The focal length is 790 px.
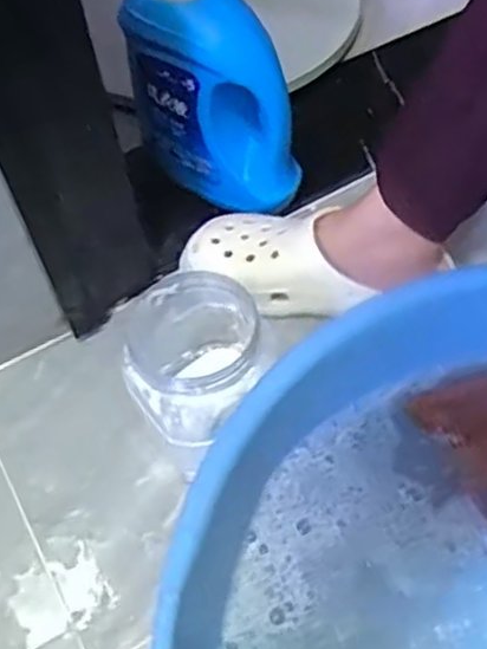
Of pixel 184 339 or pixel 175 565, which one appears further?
pixel 184 339

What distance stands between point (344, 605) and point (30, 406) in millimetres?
330

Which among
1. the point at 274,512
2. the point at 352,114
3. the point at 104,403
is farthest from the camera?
the point at 352,114

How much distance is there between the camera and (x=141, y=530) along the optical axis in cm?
62.9

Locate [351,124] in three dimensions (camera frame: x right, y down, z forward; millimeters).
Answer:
(125, -232, 895)

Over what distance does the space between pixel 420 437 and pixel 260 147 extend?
12.39 inches

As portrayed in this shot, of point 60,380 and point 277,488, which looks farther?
point 60,380

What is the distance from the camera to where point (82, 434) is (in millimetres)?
682

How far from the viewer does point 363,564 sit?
51.6 centimetres

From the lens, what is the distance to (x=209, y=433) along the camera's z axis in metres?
0.571

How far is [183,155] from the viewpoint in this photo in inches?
29.25

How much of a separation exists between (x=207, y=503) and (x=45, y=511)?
0.226m

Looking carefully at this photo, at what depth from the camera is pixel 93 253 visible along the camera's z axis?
0.670 meters

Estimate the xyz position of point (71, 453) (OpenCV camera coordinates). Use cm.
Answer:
(-14.0, 10.4, 67.0)

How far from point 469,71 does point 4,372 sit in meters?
0.466

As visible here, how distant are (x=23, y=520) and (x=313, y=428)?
0.246m

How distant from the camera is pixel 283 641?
49.5 centimetres

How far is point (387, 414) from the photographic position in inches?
22.86

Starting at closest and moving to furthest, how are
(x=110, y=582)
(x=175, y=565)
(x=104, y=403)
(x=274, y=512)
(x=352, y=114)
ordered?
(x=175, y=565) < (x=274, y=512) < (x=110, y=582) < (x=104, y=403) < (x=352, y=114)

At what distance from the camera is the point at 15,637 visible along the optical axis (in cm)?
59.5

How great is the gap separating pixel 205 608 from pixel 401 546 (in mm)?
131

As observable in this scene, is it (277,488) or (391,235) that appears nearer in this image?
(277,488)

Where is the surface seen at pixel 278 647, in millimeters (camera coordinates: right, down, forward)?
(22, 194, 492)
